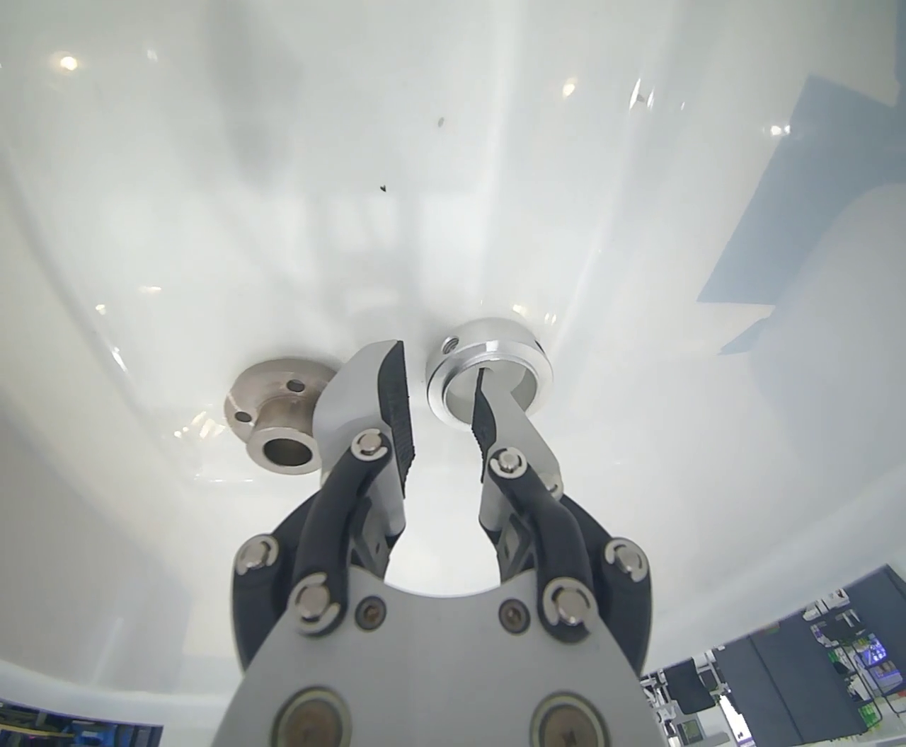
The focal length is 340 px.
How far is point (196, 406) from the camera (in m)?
0.14
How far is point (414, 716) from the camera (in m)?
0.05
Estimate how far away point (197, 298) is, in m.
0.11
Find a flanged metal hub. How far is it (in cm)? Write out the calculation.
Position in the image: (269, 408)
Opposite edges: (266, 469), (284, 358)
Apparent size = sqrt((284 - 266)^2 + (469 - 358)^2) = 112 px
Physical size: about 4.5 cm
Depth = focal length * physical size / apparent size = 340 * 4.5 / 112 = 13.7 cm
